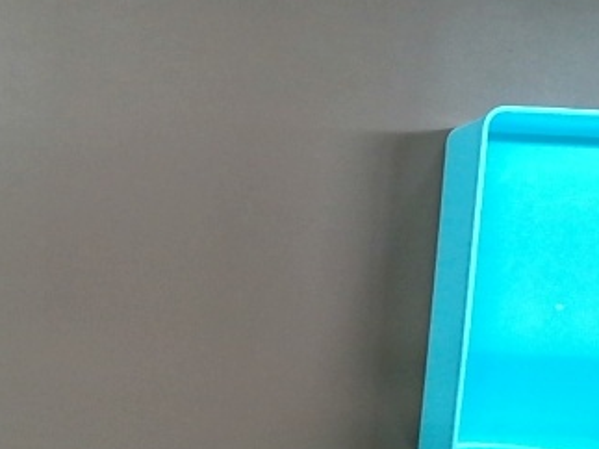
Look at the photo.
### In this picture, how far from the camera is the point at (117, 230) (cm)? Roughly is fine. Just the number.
59

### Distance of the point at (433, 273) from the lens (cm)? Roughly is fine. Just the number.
64

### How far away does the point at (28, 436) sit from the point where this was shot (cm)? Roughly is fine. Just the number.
59

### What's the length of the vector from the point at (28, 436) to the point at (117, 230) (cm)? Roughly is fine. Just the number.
20

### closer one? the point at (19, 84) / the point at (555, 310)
point at (19, 84)

